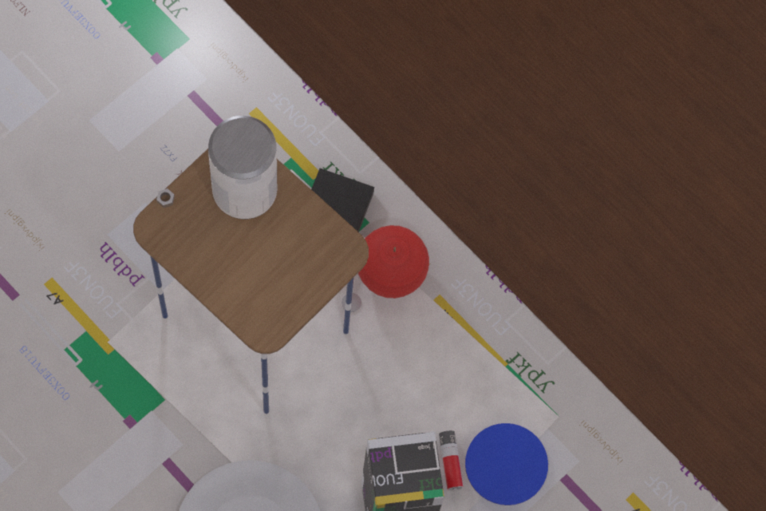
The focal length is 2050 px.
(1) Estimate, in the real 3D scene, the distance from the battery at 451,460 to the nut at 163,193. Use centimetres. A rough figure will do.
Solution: Roughly 47 cm.
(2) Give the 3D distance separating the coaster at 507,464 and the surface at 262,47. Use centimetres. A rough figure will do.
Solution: Roughly 59 cm.
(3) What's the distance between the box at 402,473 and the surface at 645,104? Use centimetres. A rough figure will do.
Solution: Roughly 133 cm.
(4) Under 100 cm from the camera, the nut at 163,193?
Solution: No.
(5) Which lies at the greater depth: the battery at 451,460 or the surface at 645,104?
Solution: The surface at 645,104.
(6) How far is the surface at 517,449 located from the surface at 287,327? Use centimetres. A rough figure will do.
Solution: Roughly 39 cm.
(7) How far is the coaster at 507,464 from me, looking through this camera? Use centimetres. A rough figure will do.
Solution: Roughly 231 cm.
